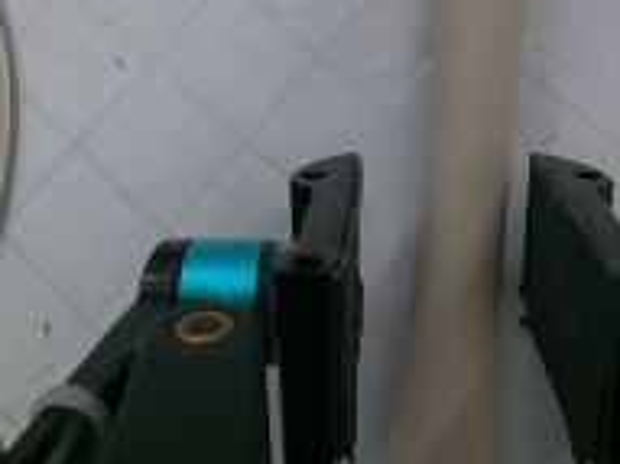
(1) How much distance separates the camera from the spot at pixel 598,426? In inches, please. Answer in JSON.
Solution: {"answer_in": 2.8}
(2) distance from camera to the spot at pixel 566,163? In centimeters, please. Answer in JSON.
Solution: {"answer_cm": 9.0}
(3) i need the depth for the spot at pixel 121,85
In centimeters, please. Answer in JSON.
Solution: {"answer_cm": 12.9}
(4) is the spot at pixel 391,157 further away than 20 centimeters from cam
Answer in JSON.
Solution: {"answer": false}
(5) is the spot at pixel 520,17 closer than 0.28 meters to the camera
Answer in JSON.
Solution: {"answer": true}
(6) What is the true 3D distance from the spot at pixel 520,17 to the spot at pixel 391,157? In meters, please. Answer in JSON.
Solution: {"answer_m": 0.032}
